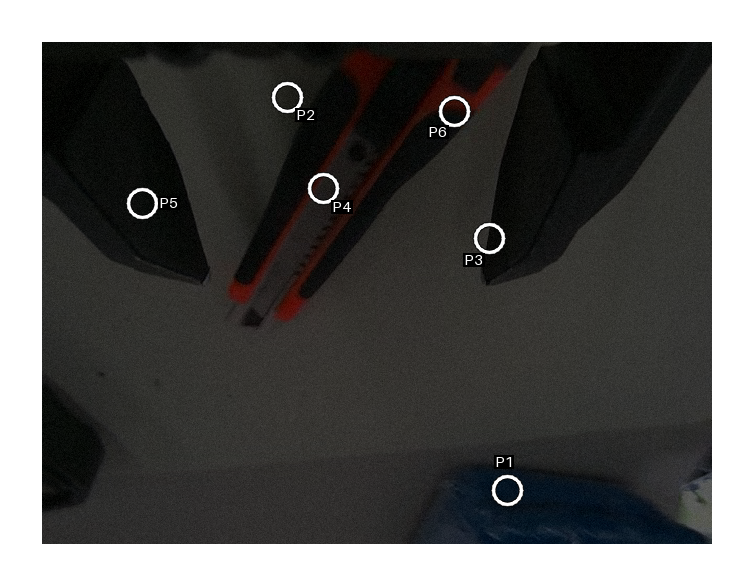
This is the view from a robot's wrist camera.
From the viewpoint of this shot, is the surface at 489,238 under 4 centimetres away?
no
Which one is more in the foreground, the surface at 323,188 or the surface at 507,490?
the surface at 323,188
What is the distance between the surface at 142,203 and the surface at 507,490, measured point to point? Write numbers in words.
twenty-five centimetres
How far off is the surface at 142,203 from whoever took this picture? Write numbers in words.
eight centimetres
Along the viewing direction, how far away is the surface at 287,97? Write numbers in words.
twelve centimetres
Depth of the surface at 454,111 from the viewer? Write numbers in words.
eleven centimetres
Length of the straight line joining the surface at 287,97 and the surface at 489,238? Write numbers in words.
seven centimetres
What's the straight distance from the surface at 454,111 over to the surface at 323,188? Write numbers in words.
four centimetres
